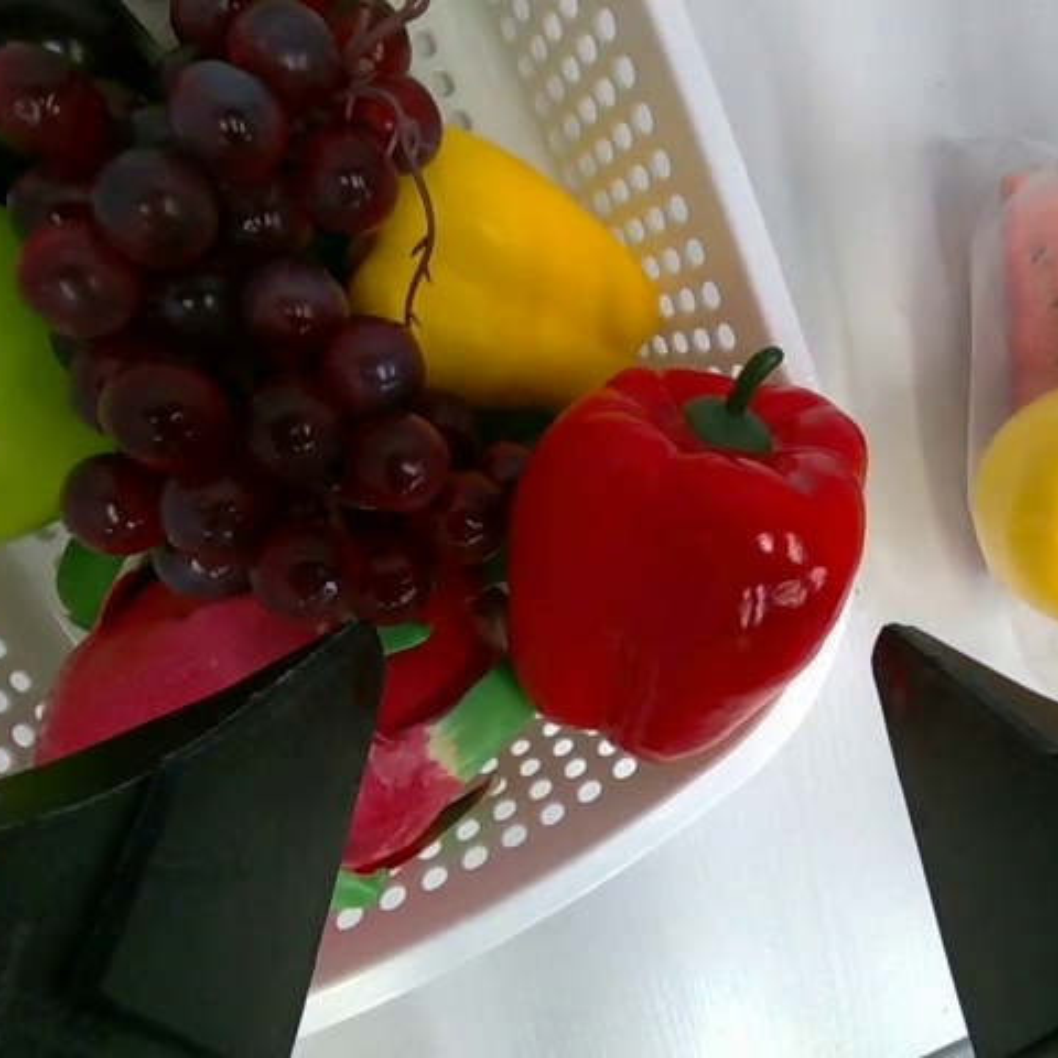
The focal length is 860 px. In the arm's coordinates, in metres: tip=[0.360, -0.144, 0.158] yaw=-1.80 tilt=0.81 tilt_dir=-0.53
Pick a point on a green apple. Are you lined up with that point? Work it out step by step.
Green apple: pixel (12, 439)
Spot straight below the gripper: (594, 617)
Error right in the image ≈ -0.116 m
Error up in the image ≈ 0.035 m
Image right, in the arm's axes = (cos(yaw), sin(yaw)) = (cos(-1.80), sin(-1.80)) = (-0.227, -0.974)
Image up, in the arm's axes = (-sin(yaw), cos(yaw)) = (0.974, -0.227)
Move = error right × image right + error up × image up = -0.116 × (-0.227, -0.974) + 0.035 × (0.974, -0.227) = (0.060, 0.105) m
New position = tip + move = (0.360, -0.144) + (0.060, 0.105) = (0.420, -0.039) m
Distance to move = √(0.060² + 0.105²) = 0.121 m
Lined up (within 0.02 m)? 0.121 ≥ 0.02, so no
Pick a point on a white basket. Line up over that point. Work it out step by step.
White basket: pixel (594, 89)
Spot straight below the gripper: (594, 617)
Error right in the image ≈ 0.015 m
Error up in the image ≈ 0.130 m
Image right, in the arm's axes = (cos(yaw), sin(yaw)) = (cos(-1.80), sin(-1.80)) = (-0.227, -0.974)
Image up, in the arm's axes = (-sin(yaw), cos(yaw)) = (0.974, -0.227)
Move = error right × image right + error up × image up = 0.015 × (-0.227, -0.974) + 0.130 × (0.974, -0.227) = (0.123, -0.044) m
New position = tip + move = (0.360, -0.144) + (0.123, -0.044) = (0.483, -0.188) m
Distance to move = √(0.123² + (-0.044)²) = 0.131 m
Lined up already (within 0.02 m)? 0.131 ≥ 0.02, so no
